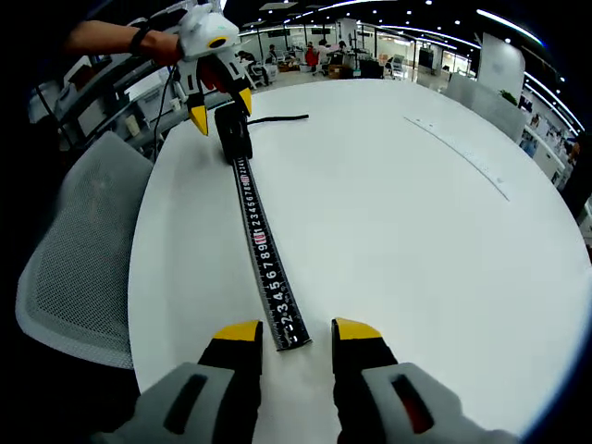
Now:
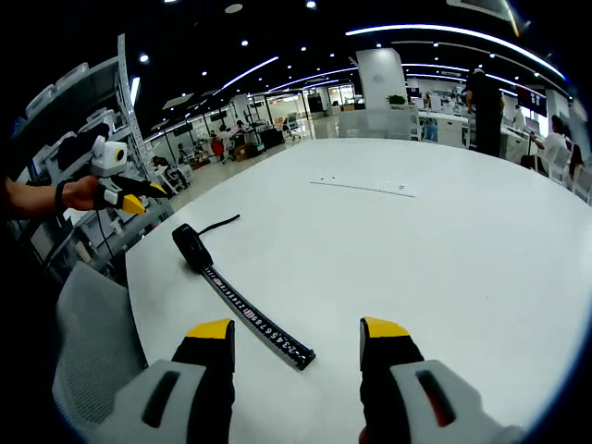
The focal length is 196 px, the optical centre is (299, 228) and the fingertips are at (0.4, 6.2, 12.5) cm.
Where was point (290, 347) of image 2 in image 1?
[287, 317]
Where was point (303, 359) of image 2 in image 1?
[292, 341]
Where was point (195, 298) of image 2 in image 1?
[215, 190]
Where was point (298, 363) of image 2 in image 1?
[284, 342]
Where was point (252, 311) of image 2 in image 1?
[266, 236]
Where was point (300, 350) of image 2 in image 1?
[296, 327]
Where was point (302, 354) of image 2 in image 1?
[294, 333]
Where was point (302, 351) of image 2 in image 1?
[298, 330]
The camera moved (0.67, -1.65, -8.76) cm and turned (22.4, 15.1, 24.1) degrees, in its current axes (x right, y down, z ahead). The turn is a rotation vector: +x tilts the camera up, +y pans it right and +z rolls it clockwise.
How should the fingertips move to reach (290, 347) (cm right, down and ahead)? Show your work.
Match in image 1: (287, 317)
Lens distortion: too large to triangulate
Depth ~ 18.4 cm
Right of the camera ~ -0.9 cm
Down from the camera ~ 12.9 cm
From the fingertips = (right, down, depth) - fingertips = (-0.9, 12.9, 18.4) - (0.4, 6.2, 12.5) = (-1.3, 6.7, 5.9) cm
Would closing now pinch that exact spot? no
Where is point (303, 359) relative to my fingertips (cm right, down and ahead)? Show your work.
Match in image 1: (292, 341)
Lens distortion: too large to triangulate
Depth ~ 17.1 cm
Right of the camera ~ 0.5 cm
Down from the camera ~ 13.6 cm
From the fingertips = (right, down, depth) - fingertips = (0.5, 13.6, 17.1) - (0.4, 6.2, 12.5) = (0.1, 7.4, 4.6) cm
Would closing now pinch that exact spot? no
